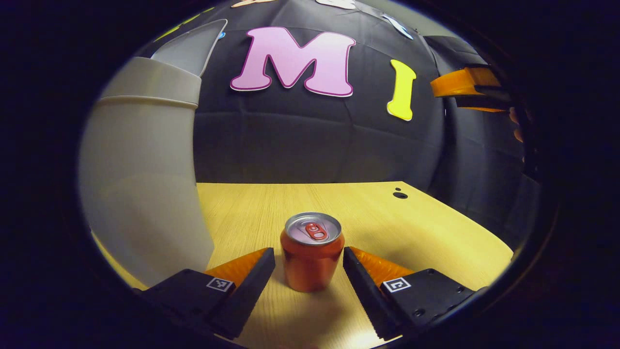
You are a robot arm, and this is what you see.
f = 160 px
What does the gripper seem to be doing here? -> Picking up or placing an object
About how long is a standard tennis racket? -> A standard adult tennis racket is about 27 inches, or 69 centimetres, long.
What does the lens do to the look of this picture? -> It gives a curved fisheye view with dark areas around the edges.
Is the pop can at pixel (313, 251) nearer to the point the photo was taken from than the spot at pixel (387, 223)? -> Yes.
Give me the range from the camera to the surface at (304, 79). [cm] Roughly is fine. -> Around 35 cm.
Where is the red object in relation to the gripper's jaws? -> It is between the two jaws, on the wooden surface.
